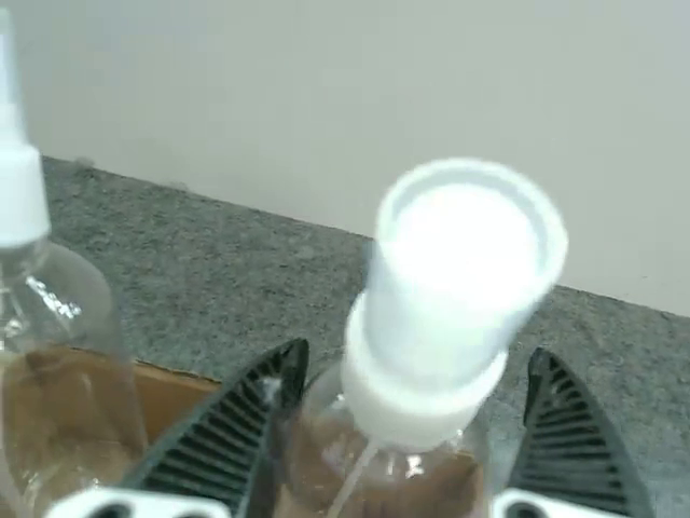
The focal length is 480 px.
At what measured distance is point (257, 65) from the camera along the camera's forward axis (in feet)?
0.841

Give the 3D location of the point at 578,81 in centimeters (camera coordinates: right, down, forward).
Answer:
(10.3, -8.3, 22.7)

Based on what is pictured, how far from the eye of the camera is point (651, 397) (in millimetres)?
231

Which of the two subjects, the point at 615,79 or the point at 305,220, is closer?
the point at 615,79

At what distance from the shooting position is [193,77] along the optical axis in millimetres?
269

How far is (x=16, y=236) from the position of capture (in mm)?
90

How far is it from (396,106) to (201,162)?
0.415 ft

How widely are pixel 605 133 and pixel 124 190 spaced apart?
273 mm

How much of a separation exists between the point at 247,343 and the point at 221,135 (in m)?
0.132

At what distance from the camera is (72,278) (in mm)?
106

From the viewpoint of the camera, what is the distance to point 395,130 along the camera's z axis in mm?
260

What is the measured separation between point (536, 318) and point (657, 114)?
0.114m

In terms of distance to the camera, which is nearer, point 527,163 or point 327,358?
point 327,358

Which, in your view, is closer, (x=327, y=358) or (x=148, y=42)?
(x=327, y=358)

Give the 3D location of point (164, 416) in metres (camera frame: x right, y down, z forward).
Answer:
(-0.063, 0.051, 0.158)

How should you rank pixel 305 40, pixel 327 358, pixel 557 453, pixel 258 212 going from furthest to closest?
pixel 258 212
pixel 305 40
pixel 327 358
pixel 557 453

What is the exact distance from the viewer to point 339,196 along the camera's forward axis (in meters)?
0.291

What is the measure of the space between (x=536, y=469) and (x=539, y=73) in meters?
0.199

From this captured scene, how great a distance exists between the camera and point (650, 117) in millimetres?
229

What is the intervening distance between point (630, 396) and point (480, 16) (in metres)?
0.189

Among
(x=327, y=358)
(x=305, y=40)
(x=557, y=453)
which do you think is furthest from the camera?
(x=305, y=40)

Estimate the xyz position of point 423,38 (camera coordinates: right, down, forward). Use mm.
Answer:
(31, -105, 231)

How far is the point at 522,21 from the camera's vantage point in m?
0.218
